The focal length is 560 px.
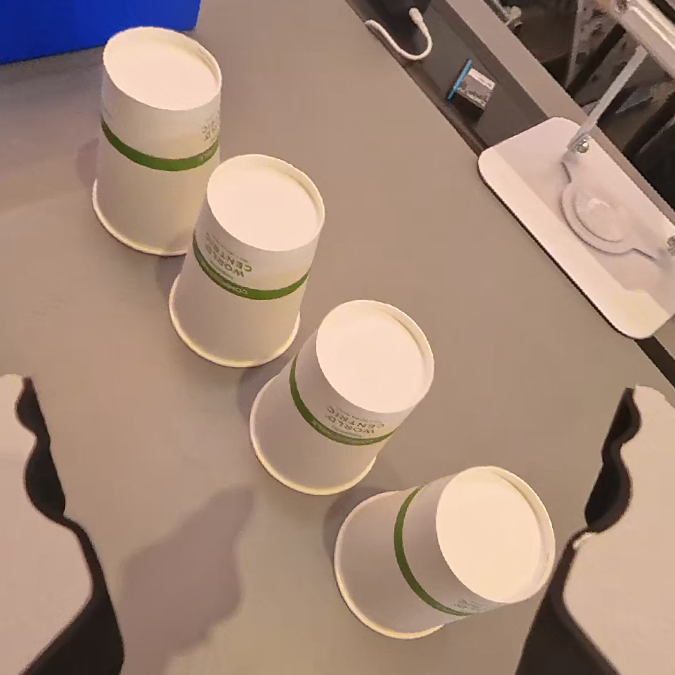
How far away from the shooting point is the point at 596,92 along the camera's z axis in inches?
70.93

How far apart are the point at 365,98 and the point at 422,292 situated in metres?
0.206

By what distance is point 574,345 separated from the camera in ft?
1.567

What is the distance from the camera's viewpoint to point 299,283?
32.9cm

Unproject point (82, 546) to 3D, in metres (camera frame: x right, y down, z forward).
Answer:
(-0.035, 0.029, 0.074)

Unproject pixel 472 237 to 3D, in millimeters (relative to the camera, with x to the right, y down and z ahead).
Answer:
(118, -82, 502)

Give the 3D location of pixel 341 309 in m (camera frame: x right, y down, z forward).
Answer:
(0.002, -0.012, 0.287)

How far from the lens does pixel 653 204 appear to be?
0.596 metres

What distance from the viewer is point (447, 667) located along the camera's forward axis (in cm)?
31.9

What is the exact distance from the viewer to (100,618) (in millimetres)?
66

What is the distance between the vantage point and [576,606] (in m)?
0.067

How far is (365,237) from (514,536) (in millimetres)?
275

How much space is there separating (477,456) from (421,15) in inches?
18.72

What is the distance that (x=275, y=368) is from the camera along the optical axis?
0.383 meters

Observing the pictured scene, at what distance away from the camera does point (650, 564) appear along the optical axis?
0.073 m

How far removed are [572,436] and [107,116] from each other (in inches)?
15.13
